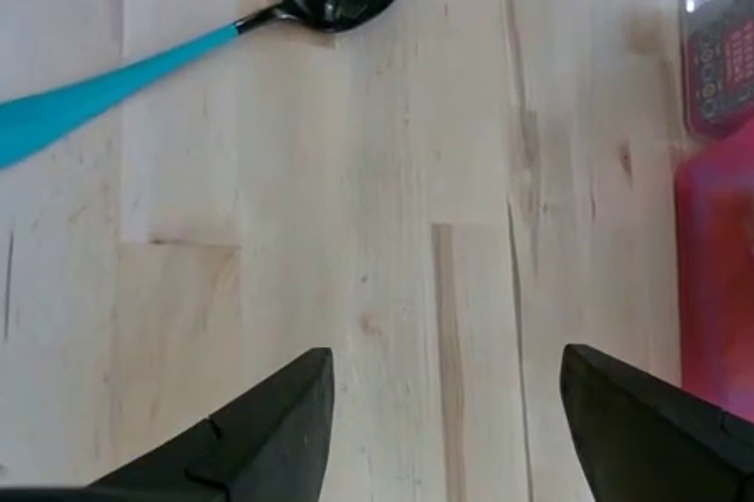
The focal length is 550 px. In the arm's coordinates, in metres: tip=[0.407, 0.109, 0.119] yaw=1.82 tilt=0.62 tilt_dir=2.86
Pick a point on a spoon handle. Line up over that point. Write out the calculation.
Spoon handle: pixel (80, 102)
Where the gripper would land: (329, 378)
Offset right in the image ≈ -0.101 m
Offset up in the image ≈ 0.102 m
Image right, in the arm's axes = (cos(yaw), sin(yaw)) = (cos(1.82), sin(1.82)) = (-0.247, 0.969)
Image up, in the arm's axes = (-sin(yaw), cos(yaw)) = (-0.969, -0.247)
Move = offset right × image right + offset up × image up = -0.101 × (-0.247, 0.969) + 0.102 × (-0.969, -0.247) = (-0.074, -0.123) m
Target = tip + move = (0.407, 0.109) + (-0.074, -0.123) = (0.333, -0.014) m
Distance to move = √((-0.074)² + (-0.123)²) = 0.144 m
Lined up already (within 0.02 m)? 0.144 ≥ 0.02, so no
